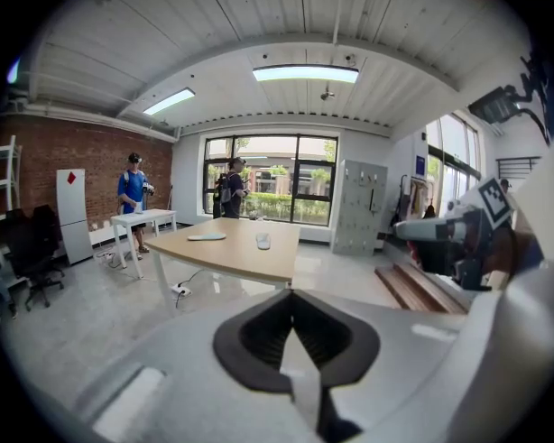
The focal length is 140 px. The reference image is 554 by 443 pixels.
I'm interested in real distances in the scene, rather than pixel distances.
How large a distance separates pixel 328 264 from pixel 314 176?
198.3 cm

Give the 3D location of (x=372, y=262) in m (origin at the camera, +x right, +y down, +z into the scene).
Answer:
(1.731, 0.750, 2.090)

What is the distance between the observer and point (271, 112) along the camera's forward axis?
2.42 meters

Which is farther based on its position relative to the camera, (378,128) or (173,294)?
(378,128)

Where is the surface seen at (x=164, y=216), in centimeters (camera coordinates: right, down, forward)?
(-161.2, -6.4, 164.7)

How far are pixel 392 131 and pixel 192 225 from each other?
5.50 meters

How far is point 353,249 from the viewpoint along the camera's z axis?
2.39 metres

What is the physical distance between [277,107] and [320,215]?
8.280ft

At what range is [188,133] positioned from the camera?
2907 millimetres

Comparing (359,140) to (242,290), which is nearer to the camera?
(242,290)

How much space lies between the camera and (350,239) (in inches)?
93.43

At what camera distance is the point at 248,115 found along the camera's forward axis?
2.56 meters

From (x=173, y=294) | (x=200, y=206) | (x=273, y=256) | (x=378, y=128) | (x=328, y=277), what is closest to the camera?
(x=273, y=256)

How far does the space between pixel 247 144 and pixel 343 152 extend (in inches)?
89.85

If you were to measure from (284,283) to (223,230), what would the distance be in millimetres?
778

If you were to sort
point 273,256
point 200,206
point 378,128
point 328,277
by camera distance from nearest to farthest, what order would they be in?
point 273,256, point 328,277, point 378,128, point 200,206

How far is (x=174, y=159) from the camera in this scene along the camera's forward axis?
10.471 ft

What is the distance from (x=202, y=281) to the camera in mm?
1476

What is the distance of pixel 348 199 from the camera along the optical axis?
88.84 inches

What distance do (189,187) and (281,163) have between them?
2.53 meters

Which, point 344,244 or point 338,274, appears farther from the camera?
point 344,244

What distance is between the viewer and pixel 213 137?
10.348 feet

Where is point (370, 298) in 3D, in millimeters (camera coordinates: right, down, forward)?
(1072, 899, 1242)
